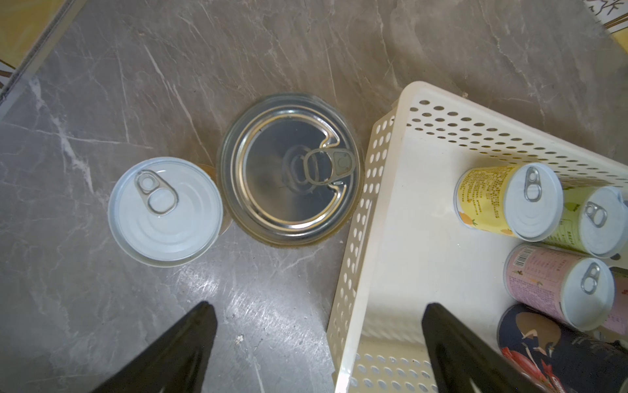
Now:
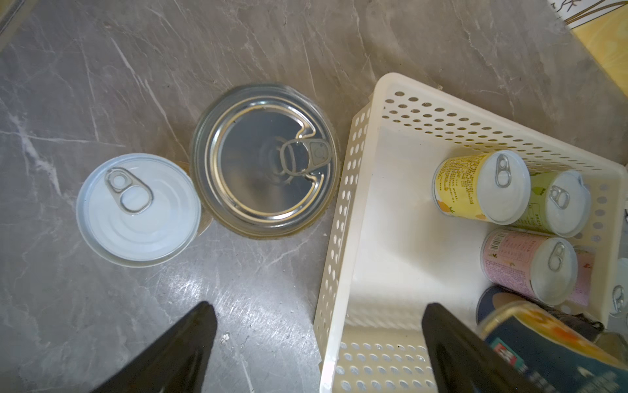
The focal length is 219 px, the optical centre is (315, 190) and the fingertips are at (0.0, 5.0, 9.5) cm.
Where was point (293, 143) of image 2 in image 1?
[317, 153]
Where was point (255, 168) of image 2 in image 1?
[279, 177]
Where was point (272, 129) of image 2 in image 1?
[296, 138]
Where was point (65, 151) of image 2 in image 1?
[99, 151]
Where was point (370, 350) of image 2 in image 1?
[384, 363]
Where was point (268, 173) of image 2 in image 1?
[291, 182]
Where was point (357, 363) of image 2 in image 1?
[371, 375]
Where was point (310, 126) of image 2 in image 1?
[334, 135]
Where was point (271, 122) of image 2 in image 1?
[296, 131]
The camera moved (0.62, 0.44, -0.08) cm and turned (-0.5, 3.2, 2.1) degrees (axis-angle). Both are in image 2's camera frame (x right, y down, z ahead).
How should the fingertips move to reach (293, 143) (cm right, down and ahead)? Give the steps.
Match in image 1: (317, 153)
Lens distortion: small
With the camera's turn undone = (317, 153) rotated by (0.5, -3.2, -2.1) degrees = (303, 151)
Parallax in x = 303 - 293 = 10 px
Pixels from centre = 303 - 315 = -12 px
Depth = (focal length · move right - pixels from centre · move ahead) / parallax = (219 · 0.62 - (-12) · (-0.08)) / 10 = (135.78 - 0.96) / 10 = 134.82 / 10 = 13.5 cm
Right of the camera ≈ -1.4 cm
Down from the camera ≈ -2.7 cm
From the fingertips = (right, down, depth) - fingertips = (-1.4, -2.7, 13.5) - (0.0, 5.0, 9.5) = (-1.4, -7.7, 4.0) cm
Is that point where the fingertips would close? no
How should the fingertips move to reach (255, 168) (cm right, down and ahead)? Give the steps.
Match in image 1: (279, 177)
Lens distortion: small
With the camera's turn undone = (279, 177) rotated by (0.5, -3.2, -2.1) degrees = (266, 176)
Parallax in x = 266 - 255 = 11 px
Pixels from centre = 266 - 315 = -49 px
Depth = (focal length · move right - pixels from centre · move ahead) / parallax = (219 · 0.62 - (-49) · (-0.08)) / 11 = (135.78 - 3.92) / 11 = 131.86 / 11 = 12.0 cm
Right of the camera = (x - centre x) · depth / focal length = (255 - 315) · 12.0 / 219 = -3.3 cm
Down from the camera = (y - centre y) · depth / focal length = (168 - 190) · 12.0 / 219 = -1.2 cm
From the fingertips = (right, down, depth) - fingertips = (-3.3, -1.2, 12.0) - (0.0, 5.0, 9.5) = (-3.3, -6.2, 2.5) cm
Is that point where the fingertips would close? no
